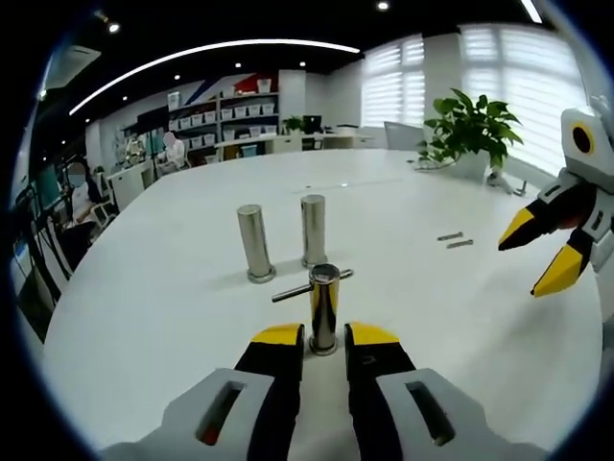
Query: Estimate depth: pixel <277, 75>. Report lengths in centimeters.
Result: 397.9
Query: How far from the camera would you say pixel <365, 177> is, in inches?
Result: 19.0
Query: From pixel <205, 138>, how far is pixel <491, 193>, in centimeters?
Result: 517.1
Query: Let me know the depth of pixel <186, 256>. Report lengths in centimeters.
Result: 19.7
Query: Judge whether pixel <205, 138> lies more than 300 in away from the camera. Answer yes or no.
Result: no
